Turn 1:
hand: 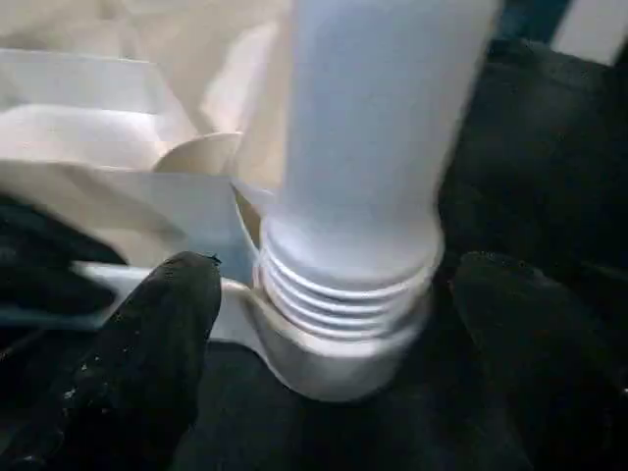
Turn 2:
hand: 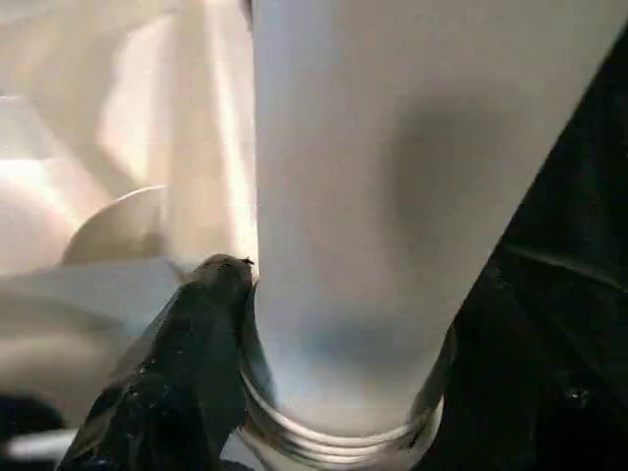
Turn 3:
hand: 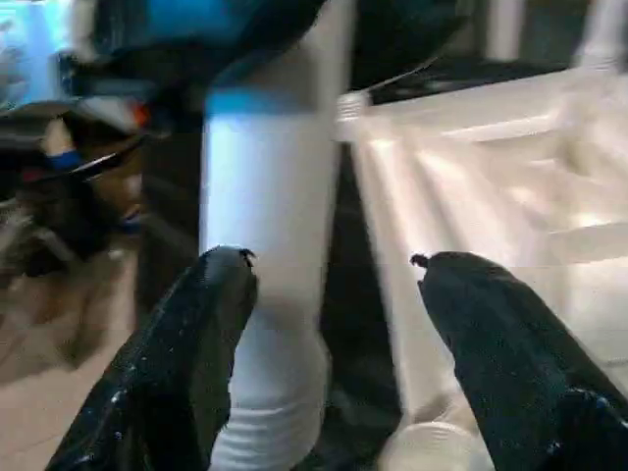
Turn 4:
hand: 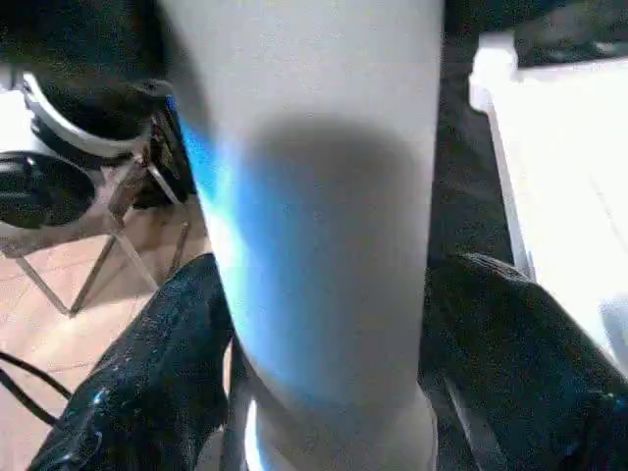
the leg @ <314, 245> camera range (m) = 0.06
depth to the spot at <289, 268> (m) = 0.06
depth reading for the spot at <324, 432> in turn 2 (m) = 0.08
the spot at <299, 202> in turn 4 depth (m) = 0.06
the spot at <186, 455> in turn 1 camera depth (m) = 0.12
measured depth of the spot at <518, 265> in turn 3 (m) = 0.33
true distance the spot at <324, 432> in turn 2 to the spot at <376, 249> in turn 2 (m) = 0.04
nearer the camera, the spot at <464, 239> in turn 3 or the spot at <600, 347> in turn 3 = spot at <600, 347> in turn 3
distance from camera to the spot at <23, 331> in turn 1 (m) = 0.15
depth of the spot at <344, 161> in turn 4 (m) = 0.05
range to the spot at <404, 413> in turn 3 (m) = 0.25
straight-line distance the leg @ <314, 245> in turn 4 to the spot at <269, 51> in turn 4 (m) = 0.03
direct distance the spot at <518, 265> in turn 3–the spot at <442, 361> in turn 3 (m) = 0.13
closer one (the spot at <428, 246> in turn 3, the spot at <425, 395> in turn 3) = spot at <425, 395> in turn 3
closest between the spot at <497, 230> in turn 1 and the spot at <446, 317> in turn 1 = spot at <446, 317> in turn 1
